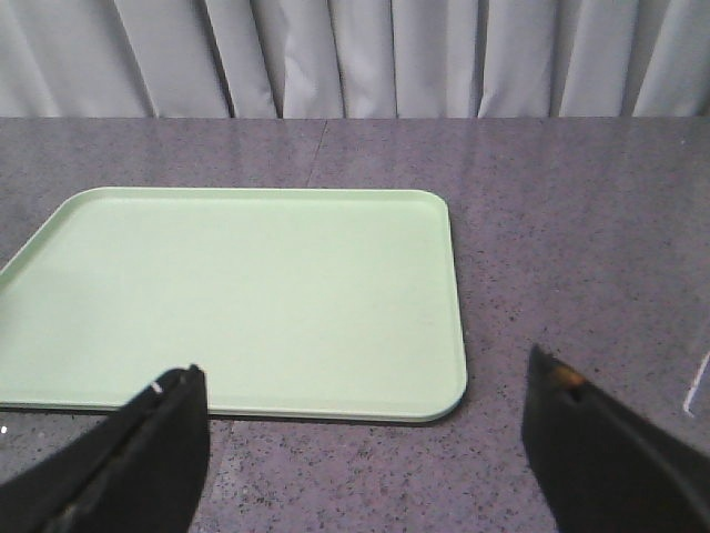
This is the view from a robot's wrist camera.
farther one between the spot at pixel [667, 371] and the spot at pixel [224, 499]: spot at pixel [667, 371]
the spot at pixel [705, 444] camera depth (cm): 32.4
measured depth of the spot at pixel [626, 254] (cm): 46.9
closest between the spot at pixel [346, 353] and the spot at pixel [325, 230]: spot at pixel [346, 353]
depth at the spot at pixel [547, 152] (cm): 62.4
